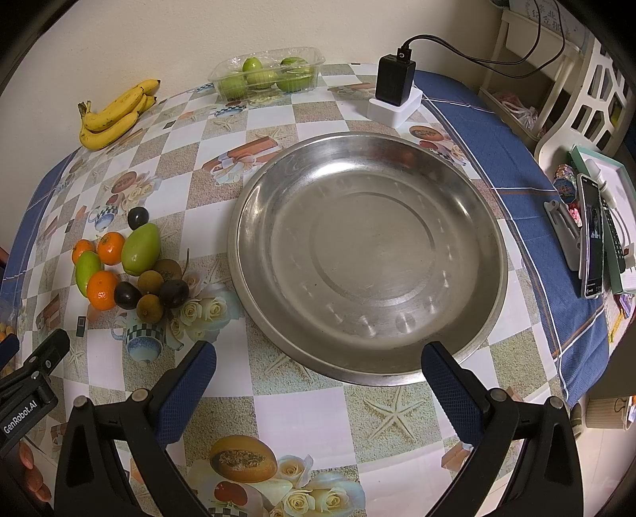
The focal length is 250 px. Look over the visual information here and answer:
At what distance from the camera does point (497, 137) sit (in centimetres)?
28.5

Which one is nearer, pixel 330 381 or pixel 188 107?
pixel 330 381

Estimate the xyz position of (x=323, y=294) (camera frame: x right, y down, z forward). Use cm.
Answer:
(0.5, 1.6, 18.8)

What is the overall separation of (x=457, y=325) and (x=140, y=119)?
63.7cm

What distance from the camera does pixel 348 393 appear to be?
0.517ft

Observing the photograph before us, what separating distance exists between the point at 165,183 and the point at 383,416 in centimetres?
33.0

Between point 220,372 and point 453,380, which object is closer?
point 453,380

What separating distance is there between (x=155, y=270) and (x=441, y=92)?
0.557 metres

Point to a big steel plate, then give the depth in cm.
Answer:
(274, 334), 14.4 cm

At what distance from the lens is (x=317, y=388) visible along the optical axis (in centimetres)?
16.0

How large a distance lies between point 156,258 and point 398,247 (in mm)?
222

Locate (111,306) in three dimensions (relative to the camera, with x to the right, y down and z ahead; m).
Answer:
(-0.199, 0.031, 0.172)

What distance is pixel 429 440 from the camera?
0.442ft

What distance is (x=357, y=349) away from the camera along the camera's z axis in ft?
0.551

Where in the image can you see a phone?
[592,238]

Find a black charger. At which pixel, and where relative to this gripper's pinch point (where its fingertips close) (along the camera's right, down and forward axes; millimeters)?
(395, 81), offset (95, -272, 90)

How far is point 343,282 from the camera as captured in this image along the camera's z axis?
0.191 meters

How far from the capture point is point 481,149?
0.265 meters

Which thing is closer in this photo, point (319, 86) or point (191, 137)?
point (191, 137)

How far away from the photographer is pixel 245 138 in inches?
10.46
